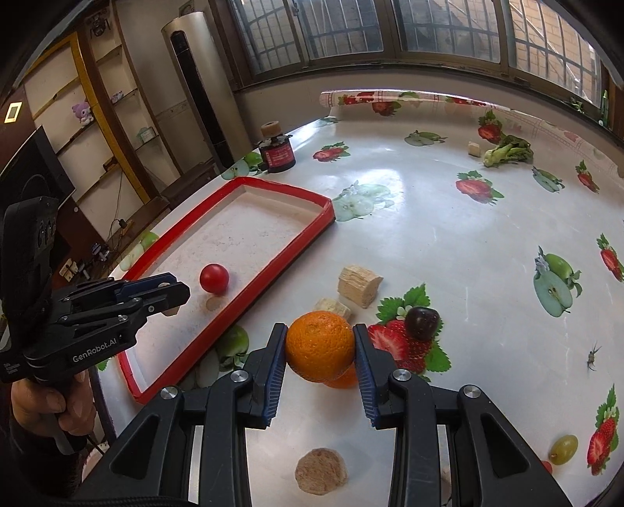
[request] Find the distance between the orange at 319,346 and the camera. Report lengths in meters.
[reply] around 0.098 meters
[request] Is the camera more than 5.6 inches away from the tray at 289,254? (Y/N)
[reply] Y
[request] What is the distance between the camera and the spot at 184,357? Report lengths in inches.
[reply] around 6.9 inches
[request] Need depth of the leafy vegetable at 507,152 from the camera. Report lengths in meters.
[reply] around 0.291 meters
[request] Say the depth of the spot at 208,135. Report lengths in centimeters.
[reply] around 156.2 centimeters
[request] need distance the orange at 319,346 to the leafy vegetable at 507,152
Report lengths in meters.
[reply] around 0.458 meters
